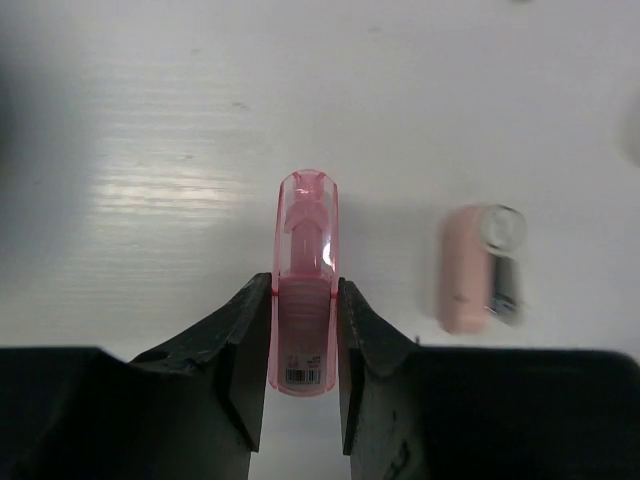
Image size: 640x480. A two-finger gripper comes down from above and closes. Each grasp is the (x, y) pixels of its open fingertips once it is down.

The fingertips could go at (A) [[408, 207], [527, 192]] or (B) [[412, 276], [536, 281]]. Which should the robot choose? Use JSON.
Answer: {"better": "B", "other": "slips"}

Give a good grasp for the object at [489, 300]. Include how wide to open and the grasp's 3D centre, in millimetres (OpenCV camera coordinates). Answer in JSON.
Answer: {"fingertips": [[440, 198], [507, 327]], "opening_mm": 78, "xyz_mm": [79, 11, 199]}

